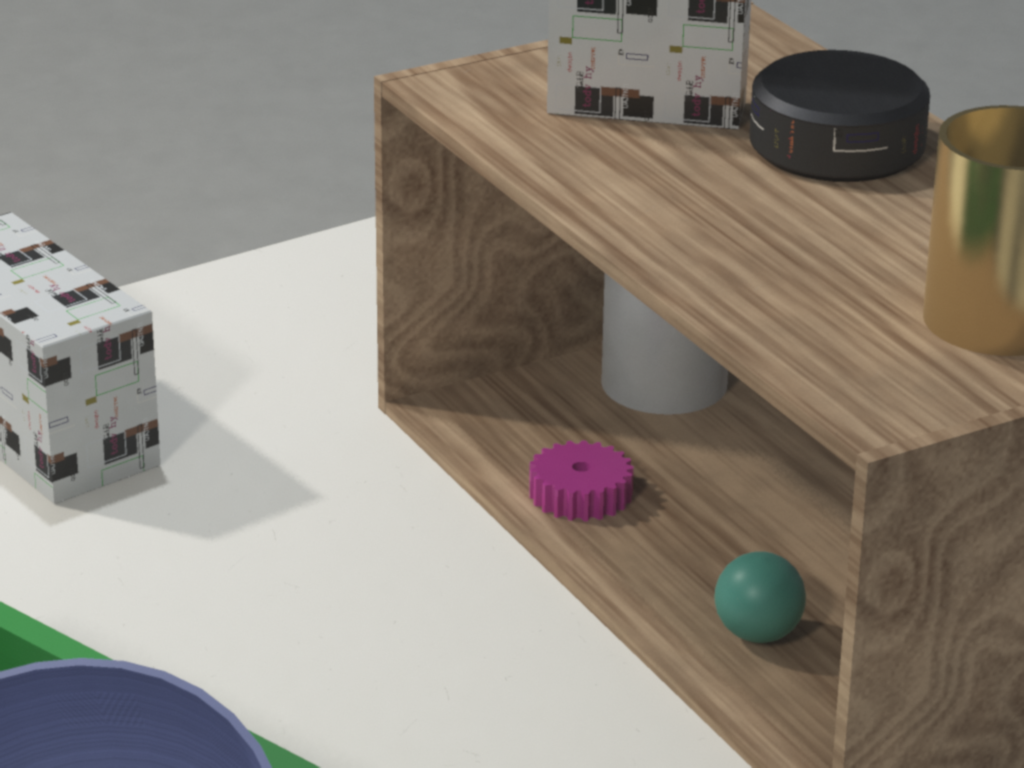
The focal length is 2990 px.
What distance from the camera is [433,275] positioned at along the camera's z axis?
5.184ft

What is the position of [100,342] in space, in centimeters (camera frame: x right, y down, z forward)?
(-20.6, -2.1, 149.8)

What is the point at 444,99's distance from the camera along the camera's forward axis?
4.896 ft

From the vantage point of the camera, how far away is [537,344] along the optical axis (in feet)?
5.368

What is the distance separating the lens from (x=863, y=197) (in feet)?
4.592

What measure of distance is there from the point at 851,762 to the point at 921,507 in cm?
12.2

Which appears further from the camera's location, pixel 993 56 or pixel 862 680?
pixel 993 56

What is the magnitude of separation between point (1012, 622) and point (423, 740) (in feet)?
0.888

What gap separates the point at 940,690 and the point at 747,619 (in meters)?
0.136

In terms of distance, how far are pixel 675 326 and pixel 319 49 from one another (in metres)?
3.025

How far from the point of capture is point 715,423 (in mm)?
1585

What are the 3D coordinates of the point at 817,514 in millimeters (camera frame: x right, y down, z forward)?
(154, 66, 1506)

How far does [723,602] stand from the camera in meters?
1.390

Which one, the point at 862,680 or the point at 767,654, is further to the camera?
the point at 767,654

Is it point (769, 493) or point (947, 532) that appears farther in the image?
point (769, 493)

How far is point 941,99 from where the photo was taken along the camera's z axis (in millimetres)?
4143

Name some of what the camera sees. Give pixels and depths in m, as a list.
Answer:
- box (71,370): 1.493 m
- gear (581,480): 1.501 m

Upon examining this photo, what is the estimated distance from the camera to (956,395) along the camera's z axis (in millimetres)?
1237
